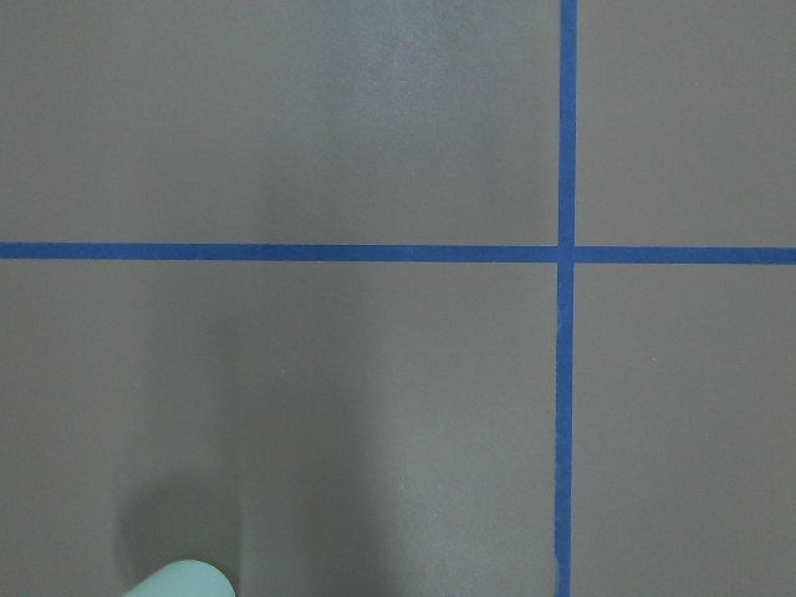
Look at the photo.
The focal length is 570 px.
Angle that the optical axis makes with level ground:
90 degrees
